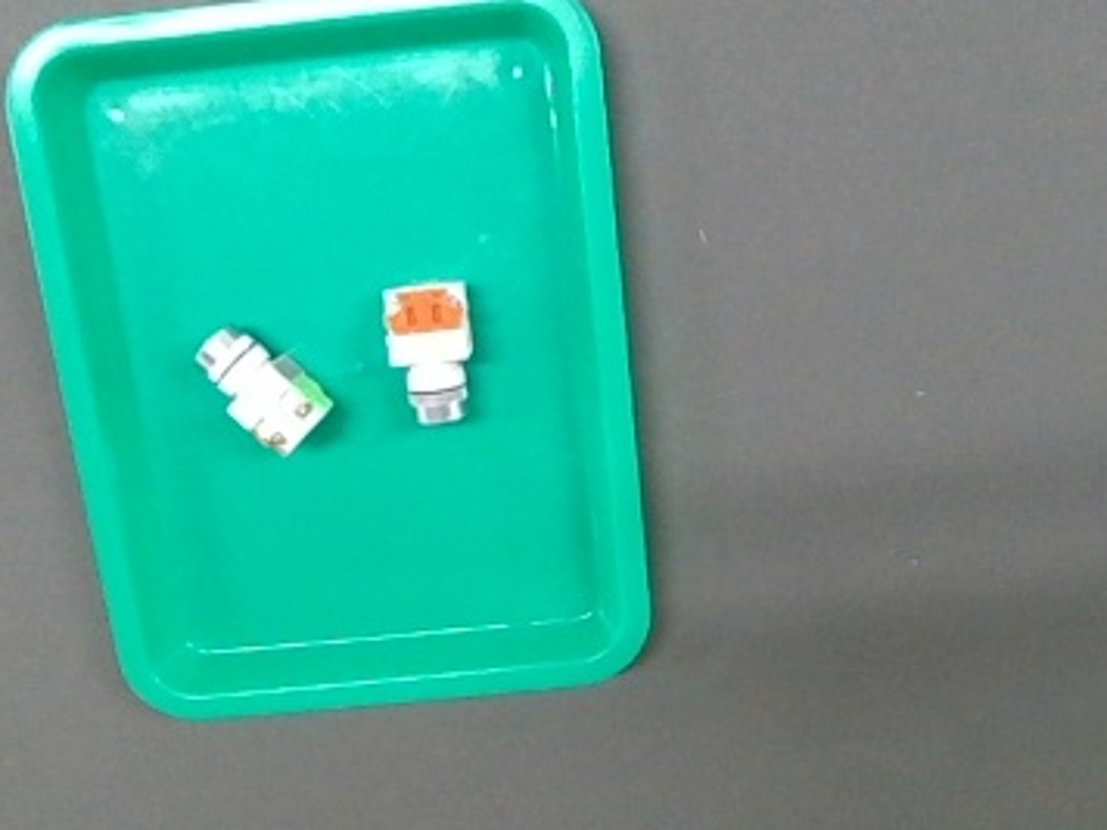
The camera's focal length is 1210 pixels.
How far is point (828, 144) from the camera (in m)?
0.561
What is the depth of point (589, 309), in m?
0.551
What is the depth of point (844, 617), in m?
0.619
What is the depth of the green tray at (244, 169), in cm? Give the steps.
True size: about 26.4 cm
Edge pixels: (61, 379), (624, 322)
Apparent size = sqrt((624 - 61)^2 + (379 - 322)^2) = 566 px
Distance from the camera = focal length * true size / apparent size = 1210 * 26.4 / 566 = 56.4 cm
